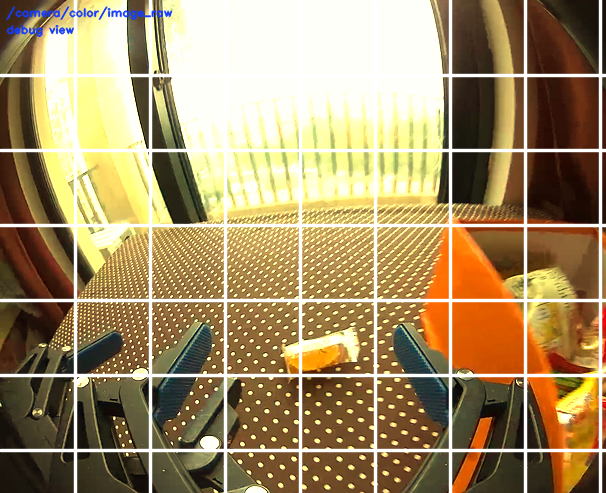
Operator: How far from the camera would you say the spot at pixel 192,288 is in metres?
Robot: 0.300
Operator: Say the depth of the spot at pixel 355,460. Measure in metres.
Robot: 0.123
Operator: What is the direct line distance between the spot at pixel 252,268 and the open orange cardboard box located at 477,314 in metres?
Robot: 0.270
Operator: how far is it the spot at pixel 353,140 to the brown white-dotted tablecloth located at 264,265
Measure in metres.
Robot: 0.432
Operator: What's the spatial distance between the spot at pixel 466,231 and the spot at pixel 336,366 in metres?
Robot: 0.155
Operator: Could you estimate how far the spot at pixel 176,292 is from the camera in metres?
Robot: 0.300
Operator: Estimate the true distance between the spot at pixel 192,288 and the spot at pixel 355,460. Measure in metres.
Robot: 0.282
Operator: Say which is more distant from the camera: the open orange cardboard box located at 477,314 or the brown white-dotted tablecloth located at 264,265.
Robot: brown white-dotted tablecloth
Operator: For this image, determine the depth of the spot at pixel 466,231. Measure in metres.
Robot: 0.146
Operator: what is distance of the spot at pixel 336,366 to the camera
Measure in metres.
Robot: 0.190
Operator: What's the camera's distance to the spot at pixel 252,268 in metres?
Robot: 0.315
